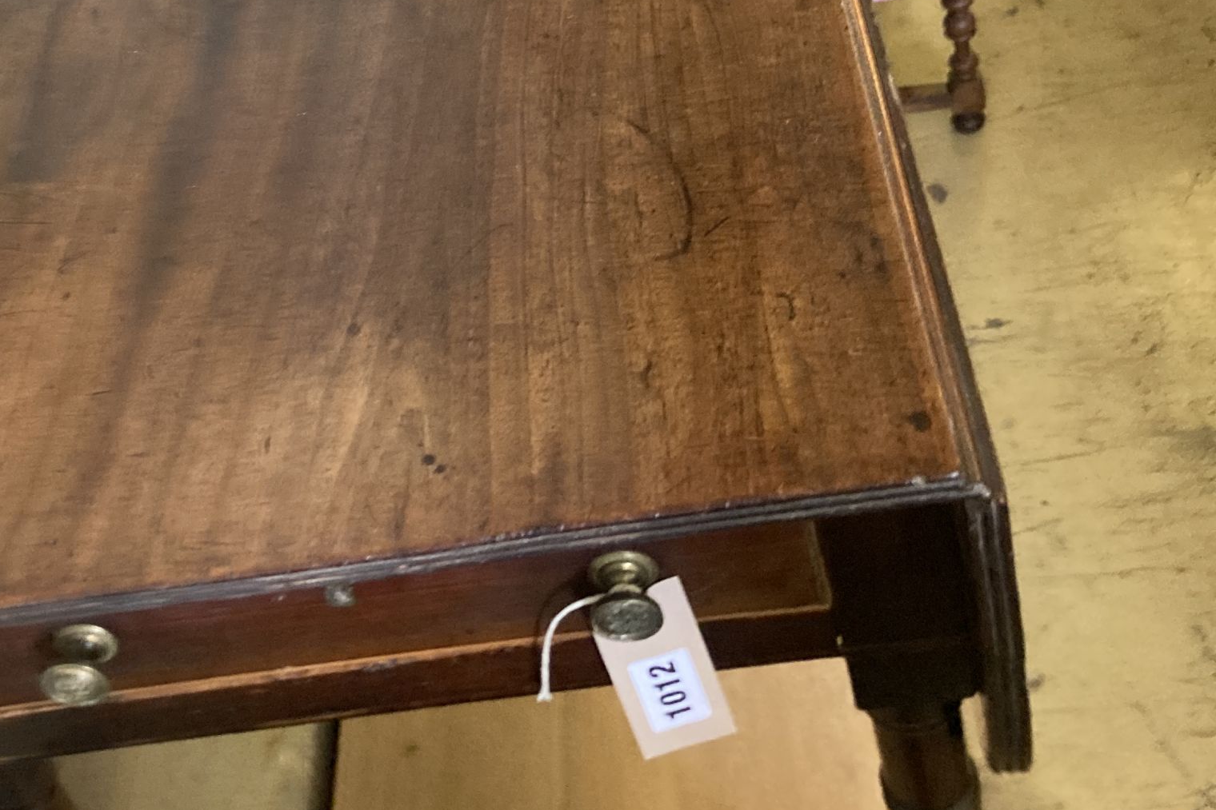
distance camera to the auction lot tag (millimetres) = 885
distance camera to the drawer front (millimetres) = 887
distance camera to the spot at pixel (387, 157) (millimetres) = 950
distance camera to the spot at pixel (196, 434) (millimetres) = 854
